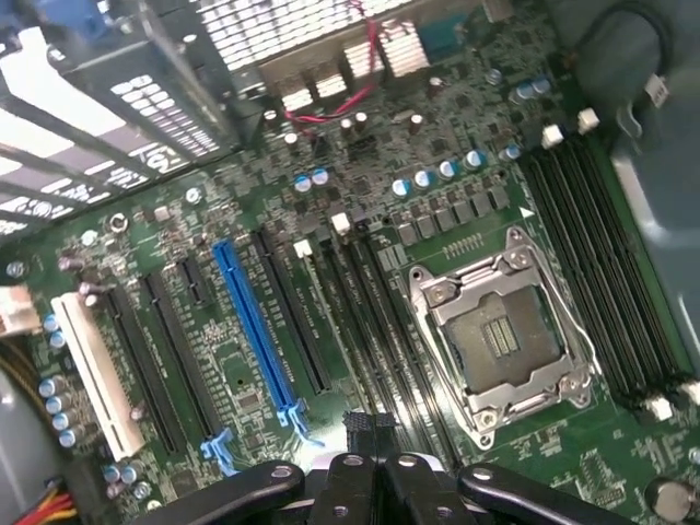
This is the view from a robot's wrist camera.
closer one? the spot at pixel (357, 67) / the spot at pixel (95, 41)
Answer:
The spot at pixel (95, 41).
please estimate depth for the processor socket near (505, 335)
Answer:
0.226 meters.
Distance of the perforated metal grille near (272, 27) from the lens?
Answer:
0.169 meters.
In the actual world, the motherboard near (361, 328) is how far from the perforated metal grille near (272, 27)?
Answer:
0.141 meters.
Determine whether the spot at pixel (36, 22) or the spot at pixel (649, 498) is closer to the camera.
Answer:
The spot at pixel (36, 22).
